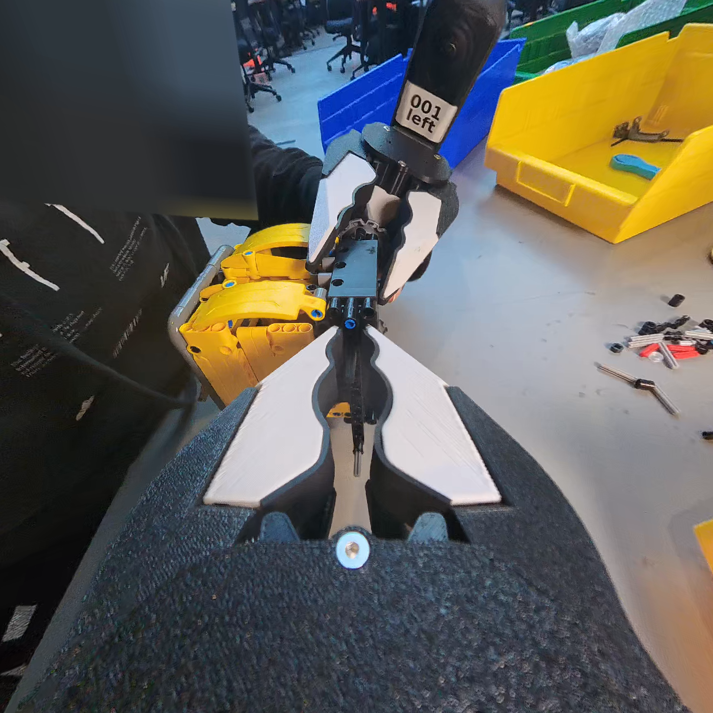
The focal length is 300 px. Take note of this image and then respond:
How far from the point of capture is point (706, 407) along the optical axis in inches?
8.02

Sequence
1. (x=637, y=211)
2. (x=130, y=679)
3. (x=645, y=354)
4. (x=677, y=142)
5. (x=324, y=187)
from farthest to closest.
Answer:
(x=677, y=142) → (x=637, y=211) → (x=645, y=354) → (x=324, y=187) → (x=130, y=679)

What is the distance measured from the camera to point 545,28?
1.781 ft

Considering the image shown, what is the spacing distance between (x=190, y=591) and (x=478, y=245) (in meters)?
0.384

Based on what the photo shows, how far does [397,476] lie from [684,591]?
0.202 m

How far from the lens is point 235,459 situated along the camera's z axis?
7.2 cm

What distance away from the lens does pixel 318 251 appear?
159 mm

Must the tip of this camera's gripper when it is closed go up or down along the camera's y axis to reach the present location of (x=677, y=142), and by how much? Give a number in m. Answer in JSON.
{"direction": "up", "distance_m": 0.274}

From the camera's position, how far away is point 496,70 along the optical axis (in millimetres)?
433

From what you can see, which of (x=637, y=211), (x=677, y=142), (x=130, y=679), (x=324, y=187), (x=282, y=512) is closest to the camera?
(x=130, y=679)

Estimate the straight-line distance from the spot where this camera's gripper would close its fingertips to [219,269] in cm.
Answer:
9.7

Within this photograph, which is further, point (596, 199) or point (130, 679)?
point (596, 199)

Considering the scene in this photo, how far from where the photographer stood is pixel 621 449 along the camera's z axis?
19.7 cm

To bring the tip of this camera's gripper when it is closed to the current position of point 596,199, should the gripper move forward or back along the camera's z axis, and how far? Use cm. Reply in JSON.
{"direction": "forward", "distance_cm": 13.9}

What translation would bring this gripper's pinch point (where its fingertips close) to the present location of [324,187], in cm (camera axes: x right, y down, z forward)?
(-1.9, -8.7, 2.6)

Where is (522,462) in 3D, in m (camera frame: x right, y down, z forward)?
(0.040, 0.025, 0.071)

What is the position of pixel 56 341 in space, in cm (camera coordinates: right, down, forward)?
(-19.0, -1.0, 18.9)

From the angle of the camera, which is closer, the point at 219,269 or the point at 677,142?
the point at 219,269

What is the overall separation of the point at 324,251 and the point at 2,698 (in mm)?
395

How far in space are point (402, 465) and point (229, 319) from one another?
0.119 m

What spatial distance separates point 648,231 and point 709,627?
343 millimetres

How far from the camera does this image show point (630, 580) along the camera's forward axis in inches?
6.26

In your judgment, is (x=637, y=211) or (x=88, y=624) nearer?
(x=88, y=624)

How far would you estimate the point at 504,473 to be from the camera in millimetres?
69

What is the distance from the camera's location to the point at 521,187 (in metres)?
0.373

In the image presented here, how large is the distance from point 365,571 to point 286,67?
19.923ft

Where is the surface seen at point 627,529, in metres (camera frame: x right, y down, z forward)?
(0.156, 0.099, 0.172)
